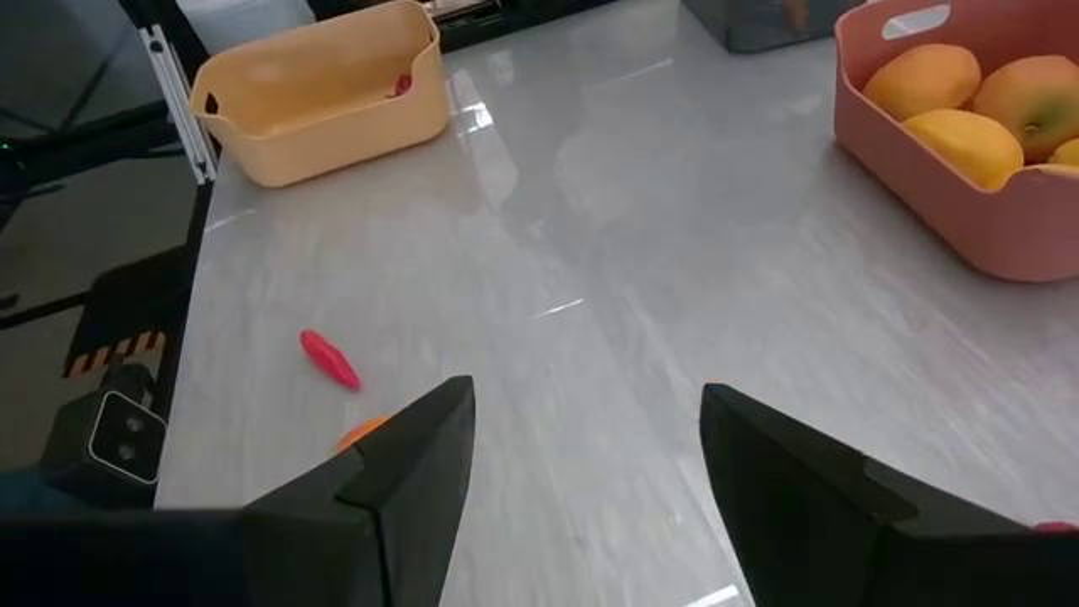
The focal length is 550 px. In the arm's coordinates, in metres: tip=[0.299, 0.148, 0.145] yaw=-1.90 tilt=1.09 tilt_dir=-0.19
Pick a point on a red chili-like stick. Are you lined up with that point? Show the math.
Red chili-like stick: at (327, 356)
Going straight down, the gripper lands at: (660, 592)
Offset right in the picture ~ -0.173 m
Offset up in the picture ~ 0.129 m
Picture right, in the arm's axes = (cos(yaw), sin(yaw)) = (cos(-1.90), sin(-1.90)) = (-0.323, -0.946)
Picture up, in the arm's axes = (-sin(yaw), cos(yaw)) = (0.946, -0.323)
Move = offset right * picture right + offset up * picture up = -0.173 * (-0.323, -0.946) + 0.129 * (0.946, -0.323) = (0.178, 0.122) m
Target = tip + move = (0.299, 0.148) + (0.178, 0.122) = (0.477, 0.270) m
Length of the move = sqrt(0.178**2 + 0.122**2) = 0.216 m
Lined up (within 0.02 m)? 0.216 >= 0.02, so no
